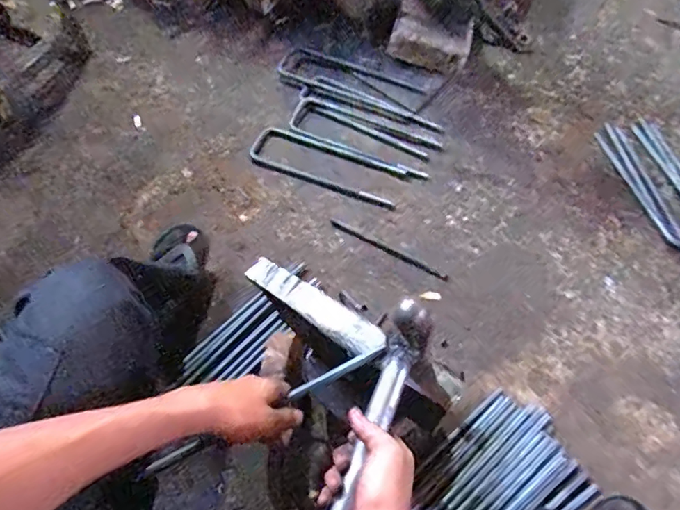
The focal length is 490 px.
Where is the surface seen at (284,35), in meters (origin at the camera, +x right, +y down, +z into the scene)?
(-0.148, -0.586, 1.315)

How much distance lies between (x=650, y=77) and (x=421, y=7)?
0.657 m

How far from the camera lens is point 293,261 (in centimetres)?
105.5

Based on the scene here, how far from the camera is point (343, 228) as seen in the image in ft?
3.598

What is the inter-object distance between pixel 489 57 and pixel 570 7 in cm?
37.6

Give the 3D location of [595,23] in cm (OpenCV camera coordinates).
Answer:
(73.8, -66.8, 142.3)

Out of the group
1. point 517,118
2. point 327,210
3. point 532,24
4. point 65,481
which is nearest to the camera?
point 65,481

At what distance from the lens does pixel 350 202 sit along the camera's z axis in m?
1.099

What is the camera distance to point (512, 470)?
843 mm

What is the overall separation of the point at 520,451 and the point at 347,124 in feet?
2.706

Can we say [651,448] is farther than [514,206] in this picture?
No

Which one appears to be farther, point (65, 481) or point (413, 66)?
point (413, 66)

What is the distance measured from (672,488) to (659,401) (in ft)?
0.493

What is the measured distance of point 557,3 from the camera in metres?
1.459

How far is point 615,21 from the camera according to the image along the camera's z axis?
1.425 m

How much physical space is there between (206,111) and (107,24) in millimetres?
406

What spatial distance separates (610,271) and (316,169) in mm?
681

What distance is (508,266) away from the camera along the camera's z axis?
105.5 cm

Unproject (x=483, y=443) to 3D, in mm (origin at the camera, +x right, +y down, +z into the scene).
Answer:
(252, 331, 864)

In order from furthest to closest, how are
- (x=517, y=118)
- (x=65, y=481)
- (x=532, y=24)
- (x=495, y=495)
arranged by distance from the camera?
(x=532, y=24) > (x=517, y=118) > (x=495, y=495) > (x=65, y=481)

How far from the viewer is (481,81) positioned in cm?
128.7

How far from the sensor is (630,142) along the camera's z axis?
4.012ft

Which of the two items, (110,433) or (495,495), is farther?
(495,495)
